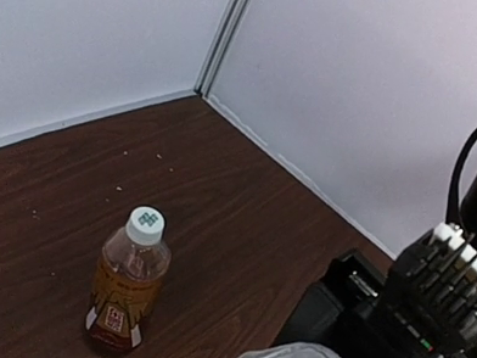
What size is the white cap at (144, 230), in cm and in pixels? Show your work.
Physical size: about 3.2 cm
Opposite edges: (144, 207), (144, 245)
Size in the image = 245 - 207 = 38 px
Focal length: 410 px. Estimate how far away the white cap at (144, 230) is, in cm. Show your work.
Distance from the camera = focal length * physical size / size in the image = 410 * 3.2 / 38 = 34.5 cm
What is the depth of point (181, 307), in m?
0.481
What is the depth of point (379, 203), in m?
0.791
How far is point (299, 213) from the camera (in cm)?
72.8
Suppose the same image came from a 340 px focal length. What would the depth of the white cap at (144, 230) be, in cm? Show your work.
Distance from the camera = focal length * physical size / size in the image = 340 * 3.2 / 38 = 28.6 cm
